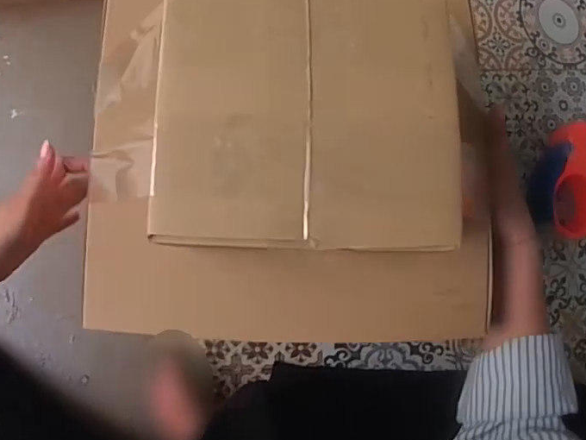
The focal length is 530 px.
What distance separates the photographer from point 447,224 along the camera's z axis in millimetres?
288

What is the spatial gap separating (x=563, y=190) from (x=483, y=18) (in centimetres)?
26.0

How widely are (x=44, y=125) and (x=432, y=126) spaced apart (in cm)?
53.2

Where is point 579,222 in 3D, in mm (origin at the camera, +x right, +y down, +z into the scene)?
(356, 14, 586)

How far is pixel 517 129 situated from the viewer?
64.9 centimetres

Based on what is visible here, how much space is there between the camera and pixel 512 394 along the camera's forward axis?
387 mm

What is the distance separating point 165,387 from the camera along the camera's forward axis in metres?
0.580

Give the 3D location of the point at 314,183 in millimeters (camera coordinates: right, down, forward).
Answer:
(12, -20, 285)

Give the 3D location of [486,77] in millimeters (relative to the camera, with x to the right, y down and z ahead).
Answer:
(262, -177, 653)

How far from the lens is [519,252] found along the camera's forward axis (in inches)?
15.80

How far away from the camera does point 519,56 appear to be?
65.9 cm

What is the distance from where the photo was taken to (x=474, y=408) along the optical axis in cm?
40.9

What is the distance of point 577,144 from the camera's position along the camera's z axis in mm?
590

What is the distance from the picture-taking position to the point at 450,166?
28.8cm
